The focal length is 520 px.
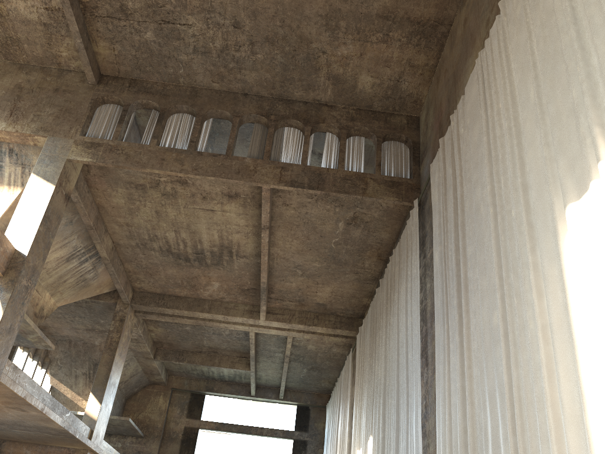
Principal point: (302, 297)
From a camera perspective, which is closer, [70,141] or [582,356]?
[582,356]

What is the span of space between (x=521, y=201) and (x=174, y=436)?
74.4 ft

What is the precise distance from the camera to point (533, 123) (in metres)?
5.97

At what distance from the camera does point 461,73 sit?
974 centimetres

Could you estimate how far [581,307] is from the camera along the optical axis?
4.58m

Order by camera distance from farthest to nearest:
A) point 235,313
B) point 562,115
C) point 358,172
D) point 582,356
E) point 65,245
point 235,313 > point 65,245 > point 358,172 > point 562,115 > point 582,356

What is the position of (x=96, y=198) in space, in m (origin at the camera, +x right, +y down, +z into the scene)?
(-5.44, -2.60, 13.73)

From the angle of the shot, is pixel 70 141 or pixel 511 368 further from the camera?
pixel 70 141

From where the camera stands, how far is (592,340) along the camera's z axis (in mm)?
4217

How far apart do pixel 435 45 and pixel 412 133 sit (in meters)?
2.06

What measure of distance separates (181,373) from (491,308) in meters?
21.4

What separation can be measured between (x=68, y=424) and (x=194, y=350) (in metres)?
9.51

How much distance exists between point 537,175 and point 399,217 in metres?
7.58

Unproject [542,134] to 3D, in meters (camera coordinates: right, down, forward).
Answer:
(2.59, -1.76, 5.62)

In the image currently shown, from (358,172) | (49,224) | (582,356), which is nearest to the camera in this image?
(582,356)

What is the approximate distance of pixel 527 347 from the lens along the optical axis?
546cm

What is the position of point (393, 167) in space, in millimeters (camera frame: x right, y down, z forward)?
(2215, -3165, 12683)

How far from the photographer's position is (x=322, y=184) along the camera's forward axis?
11780 millimetres

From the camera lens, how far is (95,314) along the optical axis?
1909cm

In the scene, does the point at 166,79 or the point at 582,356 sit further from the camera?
the point at 166,79

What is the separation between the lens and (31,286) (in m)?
10.7

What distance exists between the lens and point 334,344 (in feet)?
68.1

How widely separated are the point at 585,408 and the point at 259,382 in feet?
73.2
